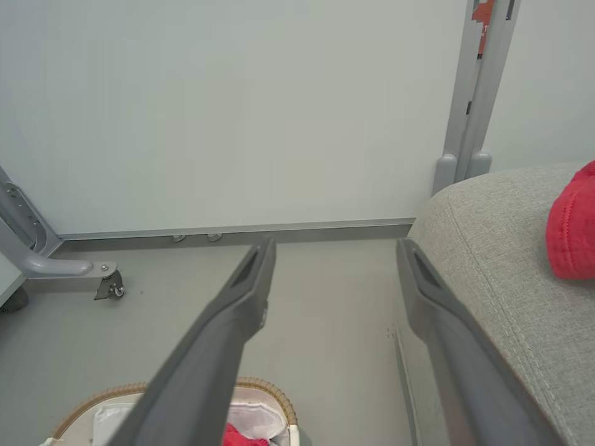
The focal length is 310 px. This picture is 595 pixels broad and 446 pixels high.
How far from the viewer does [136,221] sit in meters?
0.814

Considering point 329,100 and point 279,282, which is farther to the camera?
point 279,282

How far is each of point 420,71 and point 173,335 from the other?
0.714 metres

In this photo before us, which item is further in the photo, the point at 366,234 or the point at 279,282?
the point at 366,234

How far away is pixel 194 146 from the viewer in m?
0.671

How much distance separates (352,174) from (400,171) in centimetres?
10.4

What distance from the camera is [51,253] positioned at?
0.865 m

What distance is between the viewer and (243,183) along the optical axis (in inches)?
27.99

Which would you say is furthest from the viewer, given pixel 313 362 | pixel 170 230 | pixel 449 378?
pixel 170 230

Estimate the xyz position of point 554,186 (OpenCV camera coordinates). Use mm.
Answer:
(260, -39, 284)

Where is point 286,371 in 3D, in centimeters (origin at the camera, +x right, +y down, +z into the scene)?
(-2.1, 27.7, 55.4)

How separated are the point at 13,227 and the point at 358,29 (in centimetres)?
91.0

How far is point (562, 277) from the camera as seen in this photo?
19.5 centimetres

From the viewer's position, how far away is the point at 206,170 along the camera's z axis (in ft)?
2.304

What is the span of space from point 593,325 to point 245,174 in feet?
2.081

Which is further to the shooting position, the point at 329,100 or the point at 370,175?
the point at 370,175

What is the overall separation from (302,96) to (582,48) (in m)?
0.491

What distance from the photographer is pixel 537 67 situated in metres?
0.504

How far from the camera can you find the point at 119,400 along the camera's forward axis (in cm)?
40.5

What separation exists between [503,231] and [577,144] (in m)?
0.523

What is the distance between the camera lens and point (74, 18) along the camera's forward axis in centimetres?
54.9

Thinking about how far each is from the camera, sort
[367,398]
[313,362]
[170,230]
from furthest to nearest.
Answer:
[170,230] → [313,362] → [367,398]

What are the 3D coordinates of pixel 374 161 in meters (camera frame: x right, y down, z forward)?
(0.164, -0.131, 0.643)
